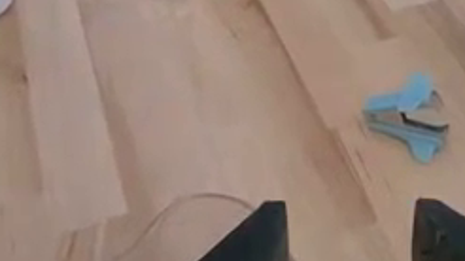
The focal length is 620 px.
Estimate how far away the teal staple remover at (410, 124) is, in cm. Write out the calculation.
Physical size ≈ 5.1 cm
Endpoints: (394, 93), (429, 160)
Apparent size = sqrt((429 - 394)^2 + (160 - 93)^2) = 76 px
Distance from the camera = focal length * physical size / apparent size = 620 * 5.1 / 76 = 41.6 cm
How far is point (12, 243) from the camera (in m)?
0.36
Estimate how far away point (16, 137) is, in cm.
41.2
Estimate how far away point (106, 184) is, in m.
0.39
